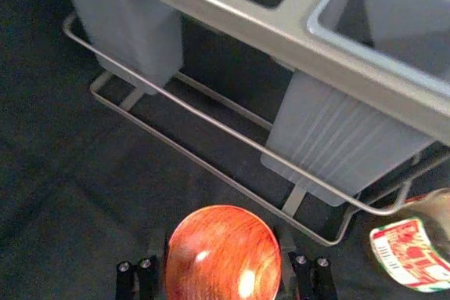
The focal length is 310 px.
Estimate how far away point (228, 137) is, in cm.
26.8
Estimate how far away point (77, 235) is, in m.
0.23
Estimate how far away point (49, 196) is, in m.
0.24
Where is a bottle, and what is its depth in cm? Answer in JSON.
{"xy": [408, 240], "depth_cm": 17.6}
